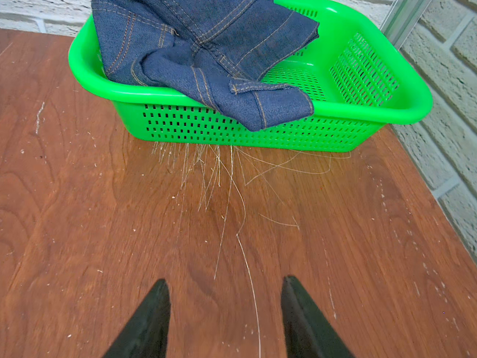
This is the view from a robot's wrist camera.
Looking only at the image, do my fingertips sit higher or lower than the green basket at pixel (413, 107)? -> Lower.
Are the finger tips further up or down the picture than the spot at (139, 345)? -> Up.
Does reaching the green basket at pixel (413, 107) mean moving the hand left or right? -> Right.
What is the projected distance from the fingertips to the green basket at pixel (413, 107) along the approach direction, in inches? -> Roughly 6.9 inches.
